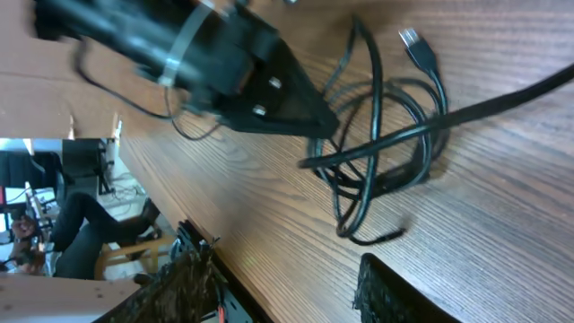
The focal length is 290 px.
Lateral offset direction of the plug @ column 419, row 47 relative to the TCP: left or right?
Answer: right
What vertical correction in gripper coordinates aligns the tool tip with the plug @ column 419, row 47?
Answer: up: 5.6 cm
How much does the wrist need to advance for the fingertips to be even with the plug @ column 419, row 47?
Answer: 20.5 cm
